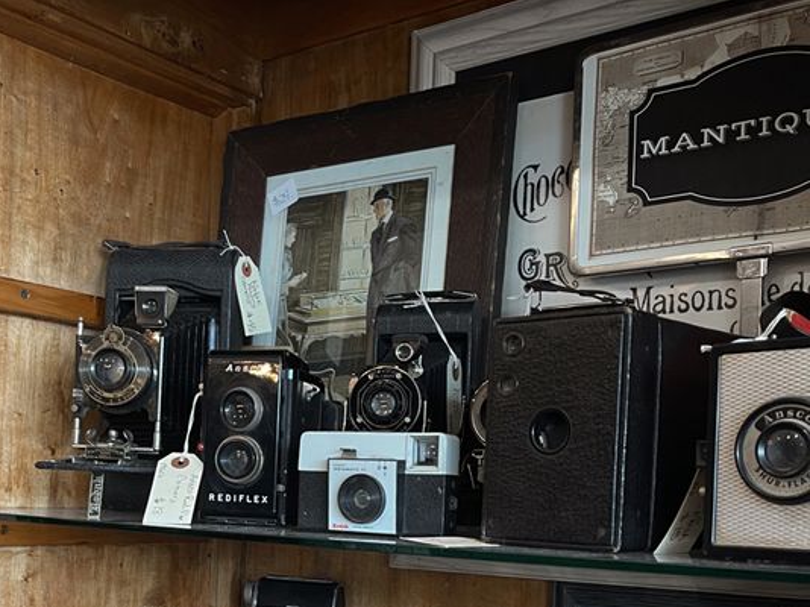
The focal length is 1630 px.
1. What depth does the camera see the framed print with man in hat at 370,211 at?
~1.272 m
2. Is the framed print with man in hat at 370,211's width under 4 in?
nope
